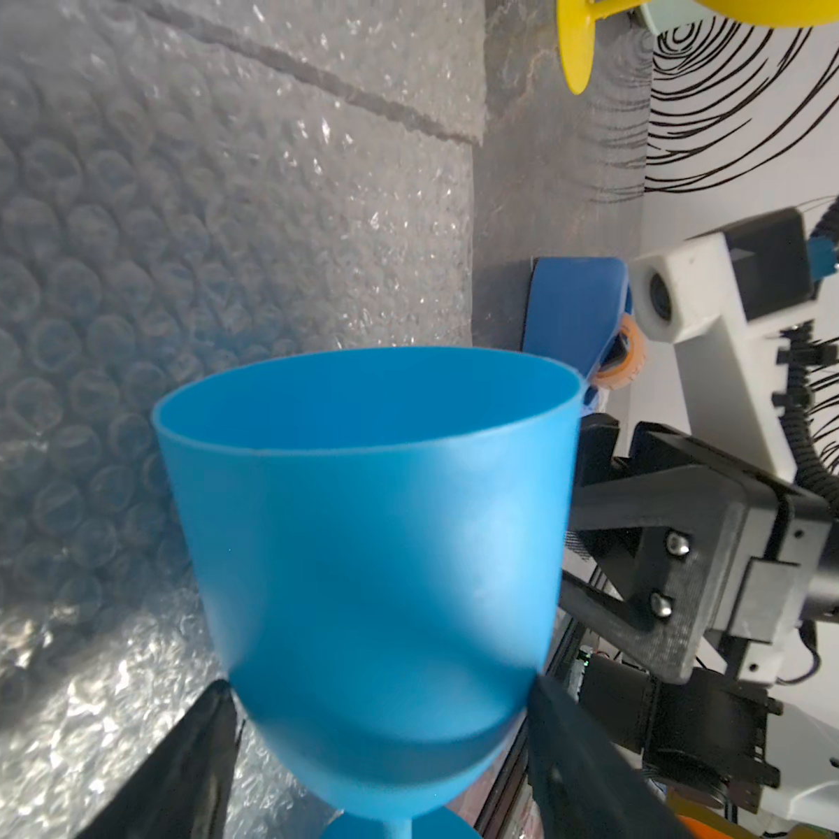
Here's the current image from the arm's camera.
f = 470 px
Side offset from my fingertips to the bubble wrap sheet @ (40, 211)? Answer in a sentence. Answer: The left/right displacement of the bubble wrap sheet @ (40, 211) relative to the tool tip is 6.0 centimetres to the left.
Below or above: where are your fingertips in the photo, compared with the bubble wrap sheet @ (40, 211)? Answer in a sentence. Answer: In the photo, the fingertips are below the bubble wrap sheet @ (40, 211).
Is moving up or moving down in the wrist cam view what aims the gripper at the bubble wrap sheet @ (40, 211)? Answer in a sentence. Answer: In the gripper's camera frame, the direction toward the bubble wrap sheet @ (40, 211) is up.
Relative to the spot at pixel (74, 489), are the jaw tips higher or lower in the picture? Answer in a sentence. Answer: The jaw tips are lower in the picture.
